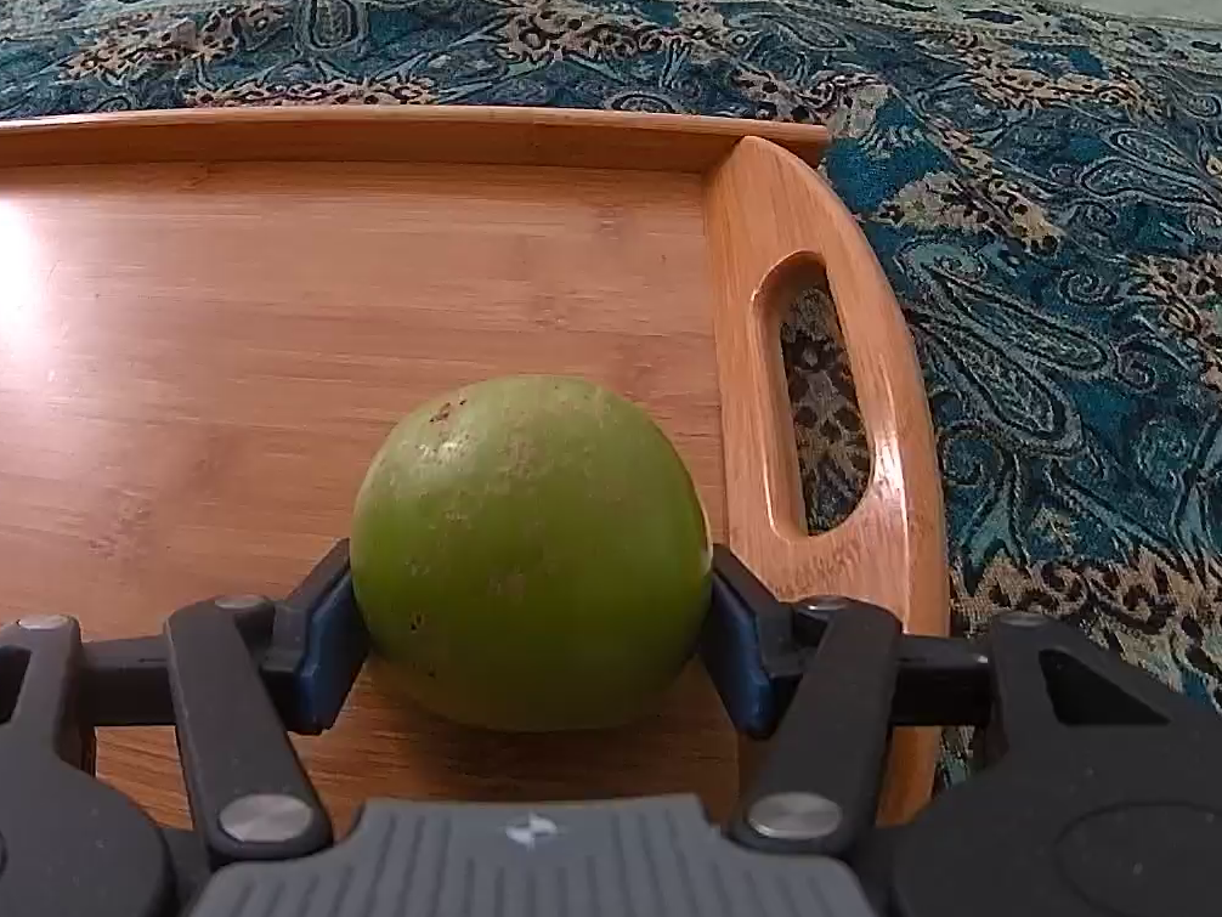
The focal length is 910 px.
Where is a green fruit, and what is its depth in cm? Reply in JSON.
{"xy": [532, 550], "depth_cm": 10.3}
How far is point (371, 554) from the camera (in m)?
0.111
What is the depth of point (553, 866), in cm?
5.2
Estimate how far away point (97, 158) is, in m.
0.308
